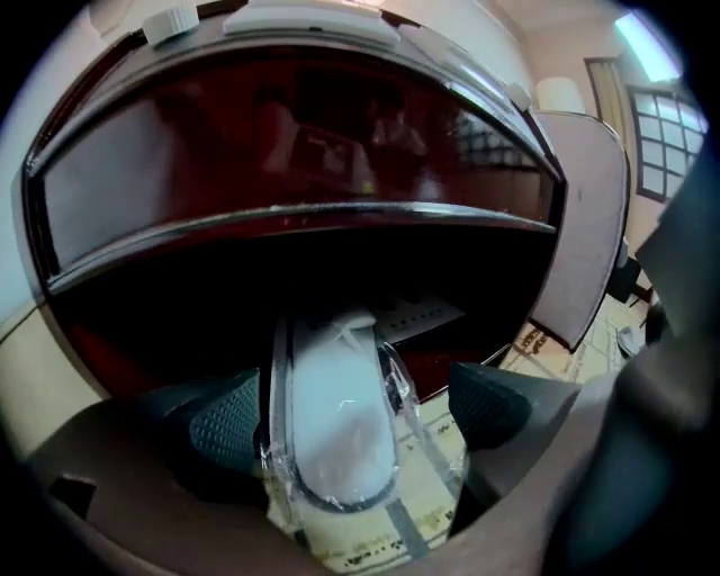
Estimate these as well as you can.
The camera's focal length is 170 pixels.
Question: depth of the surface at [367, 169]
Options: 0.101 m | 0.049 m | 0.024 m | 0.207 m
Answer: 0.049 m

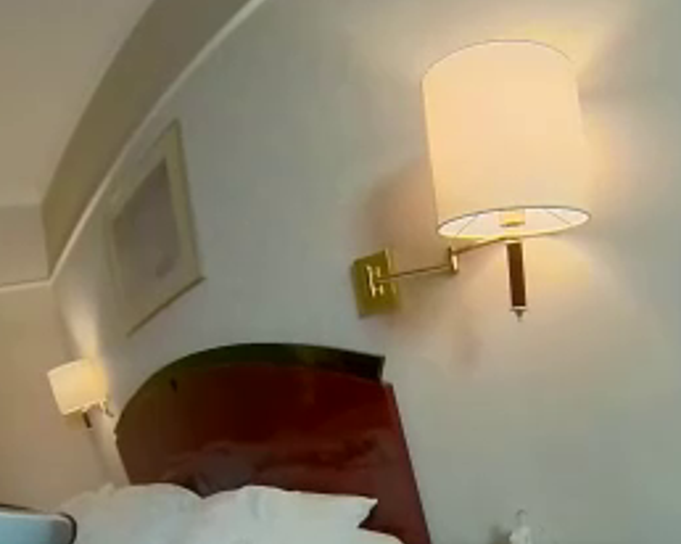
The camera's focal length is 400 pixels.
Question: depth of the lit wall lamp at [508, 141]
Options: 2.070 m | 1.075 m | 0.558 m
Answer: 0.558 m

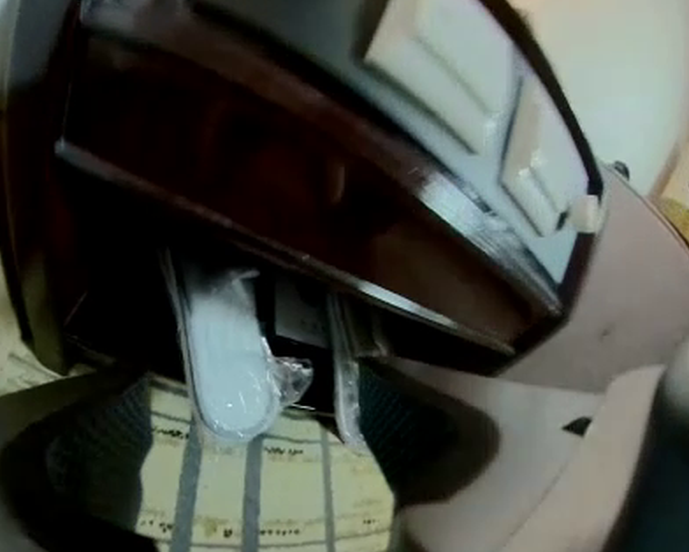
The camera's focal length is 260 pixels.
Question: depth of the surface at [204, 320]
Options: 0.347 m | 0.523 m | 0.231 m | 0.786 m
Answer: 0.231 m

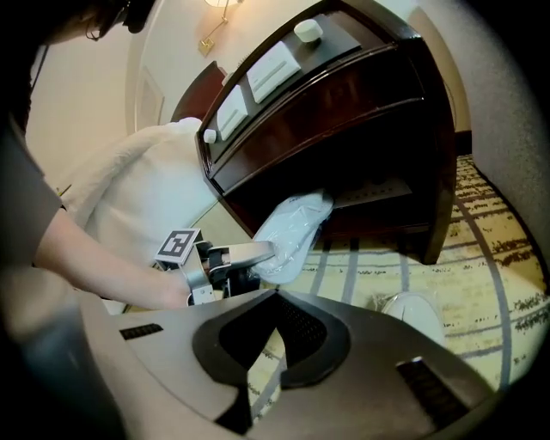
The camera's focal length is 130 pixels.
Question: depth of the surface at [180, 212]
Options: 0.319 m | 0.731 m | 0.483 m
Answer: 0.319 m

